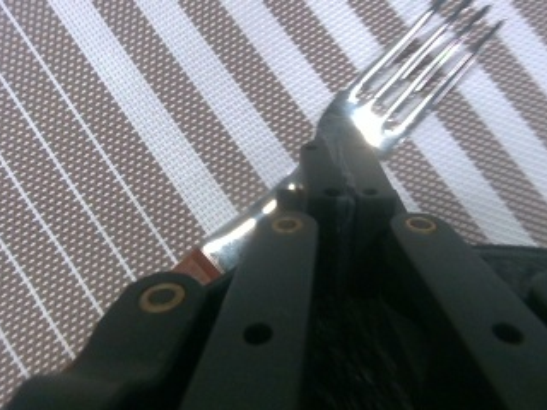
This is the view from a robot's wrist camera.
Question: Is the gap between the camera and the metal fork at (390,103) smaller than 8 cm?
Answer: no

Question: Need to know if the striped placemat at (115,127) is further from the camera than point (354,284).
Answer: yes

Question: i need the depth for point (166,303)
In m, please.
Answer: 0.064 m

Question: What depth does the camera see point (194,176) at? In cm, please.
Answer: 11.1 cm

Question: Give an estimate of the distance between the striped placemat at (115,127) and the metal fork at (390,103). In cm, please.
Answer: 8.3 cm

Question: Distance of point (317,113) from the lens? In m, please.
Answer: 0.112 m

